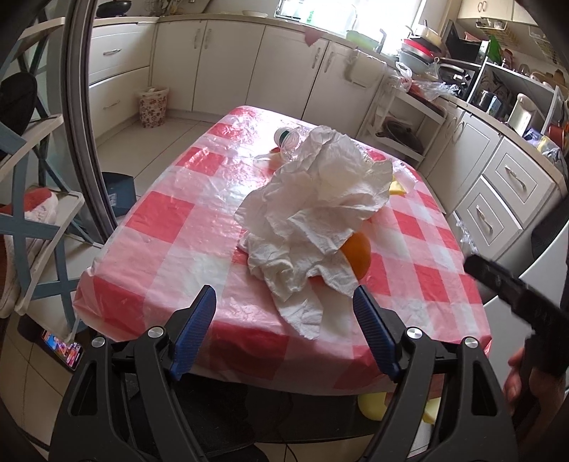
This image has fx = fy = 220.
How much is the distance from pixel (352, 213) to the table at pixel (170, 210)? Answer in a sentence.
The Euclidean distance from pixel (352, 213) to the table at pixel (170, 210) measures 17.6 centimetres.
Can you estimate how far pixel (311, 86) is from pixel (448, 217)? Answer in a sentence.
Going straight from pixel (448, 217) to pixel (311, 86) covers 101.9 centimetres.
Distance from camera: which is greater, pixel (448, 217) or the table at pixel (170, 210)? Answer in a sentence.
Of pixel (448, 217) and the table at pixel (170, 210), the camera is farther from pixel (448, 217).
